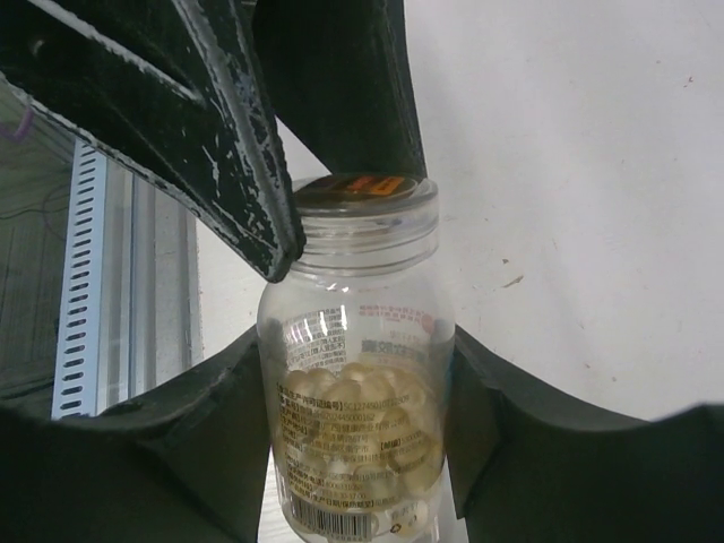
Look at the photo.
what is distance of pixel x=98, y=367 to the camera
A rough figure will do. 34cm
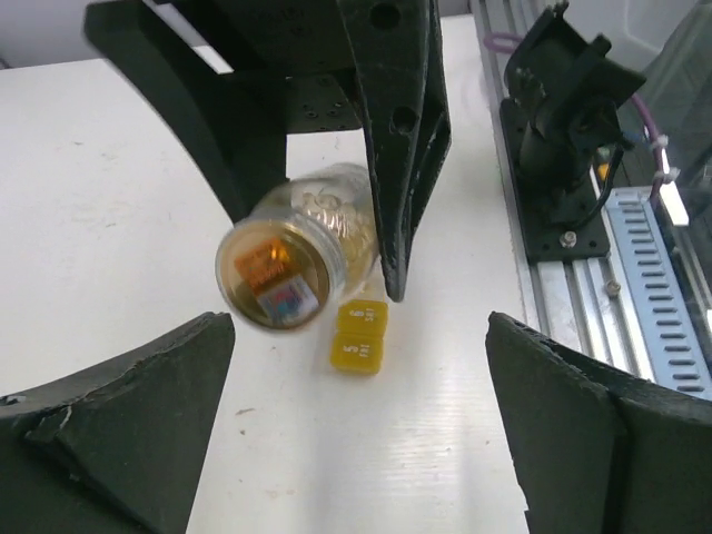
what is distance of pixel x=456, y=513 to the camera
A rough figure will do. 30cm
